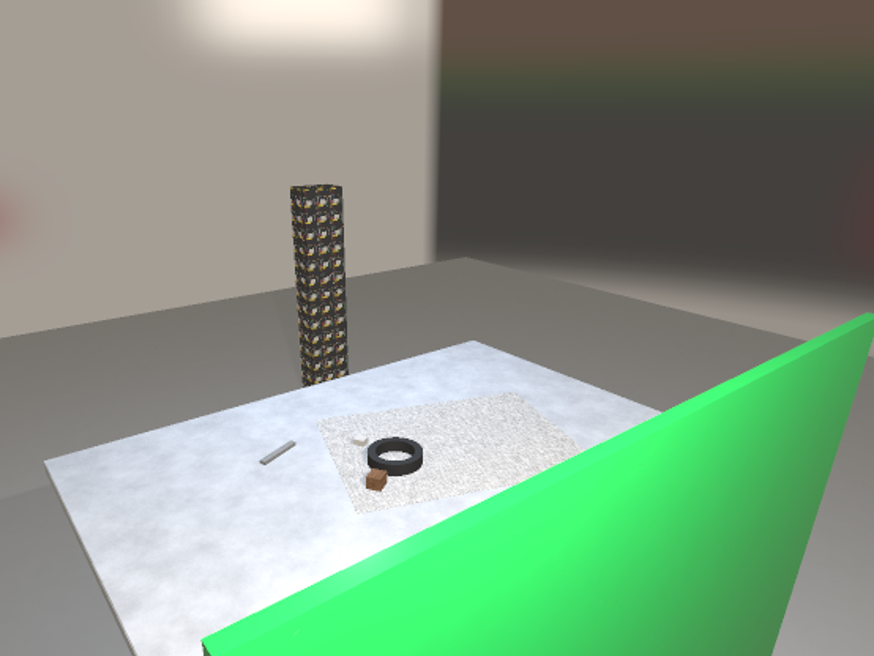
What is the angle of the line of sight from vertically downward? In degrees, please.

72

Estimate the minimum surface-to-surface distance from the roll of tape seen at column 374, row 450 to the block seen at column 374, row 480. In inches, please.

0.9

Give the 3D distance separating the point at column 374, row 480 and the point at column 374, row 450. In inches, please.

4.0

